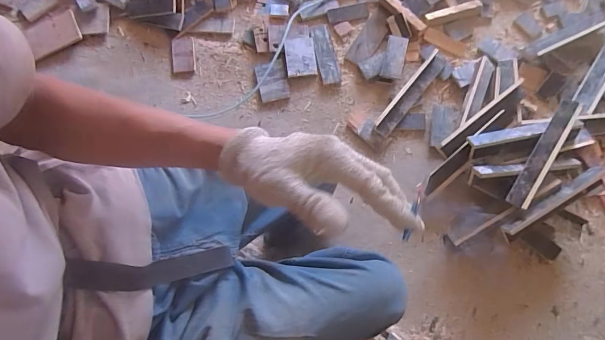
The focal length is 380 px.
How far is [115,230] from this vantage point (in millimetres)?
457

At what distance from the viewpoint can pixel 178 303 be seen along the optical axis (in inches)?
20.04

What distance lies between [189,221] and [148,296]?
0.434 feet

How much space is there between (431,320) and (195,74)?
1234 millimetres

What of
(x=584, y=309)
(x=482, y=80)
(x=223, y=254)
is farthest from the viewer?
(x=482, y=80)

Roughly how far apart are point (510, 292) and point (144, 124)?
4.109ft

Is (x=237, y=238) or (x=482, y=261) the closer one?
(x=237, y=238)

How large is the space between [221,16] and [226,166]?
4.618 ft

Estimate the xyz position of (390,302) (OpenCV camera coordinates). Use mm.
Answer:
(132, 199, 574)

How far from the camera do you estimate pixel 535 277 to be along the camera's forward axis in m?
1.230

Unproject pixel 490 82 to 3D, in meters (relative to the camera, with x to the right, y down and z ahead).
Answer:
(0.675, -0.316, 1.378)

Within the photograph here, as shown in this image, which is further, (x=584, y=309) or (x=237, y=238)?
(x=584, y=309)

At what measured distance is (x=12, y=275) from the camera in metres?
0.276

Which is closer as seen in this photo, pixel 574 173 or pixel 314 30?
pixel 574 173

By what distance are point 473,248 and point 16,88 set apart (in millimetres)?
1258

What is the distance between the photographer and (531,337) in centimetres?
118.6

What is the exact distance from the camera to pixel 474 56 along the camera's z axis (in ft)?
4.823

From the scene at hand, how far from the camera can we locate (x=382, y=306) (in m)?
0.569

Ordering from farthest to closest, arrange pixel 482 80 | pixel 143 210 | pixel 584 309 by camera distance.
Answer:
pixel 482 80 > pixel 584 309 > pixel 143 210

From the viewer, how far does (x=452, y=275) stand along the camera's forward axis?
49.08 inches

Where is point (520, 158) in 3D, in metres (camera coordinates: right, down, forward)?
(0.708, -0.037, 1.245)

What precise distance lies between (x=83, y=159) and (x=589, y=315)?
4.769 ft

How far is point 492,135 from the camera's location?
124.4 cm
